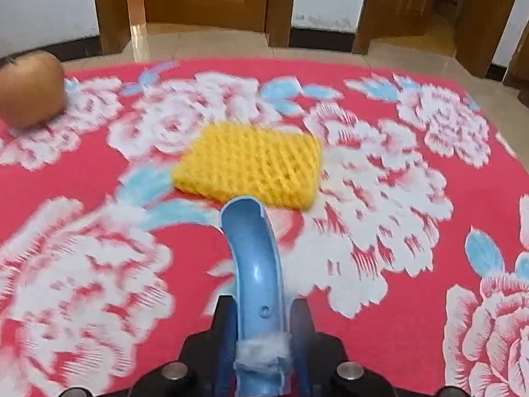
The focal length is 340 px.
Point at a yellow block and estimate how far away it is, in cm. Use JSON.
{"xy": [230, 160], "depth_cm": 19.5}
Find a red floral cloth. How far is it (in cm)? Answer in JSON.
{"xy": [53, 262], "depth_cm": 16.0}
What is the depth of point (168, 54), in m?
1.477
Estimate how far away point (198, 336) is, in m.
0.092
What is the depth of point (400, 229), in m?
0.194
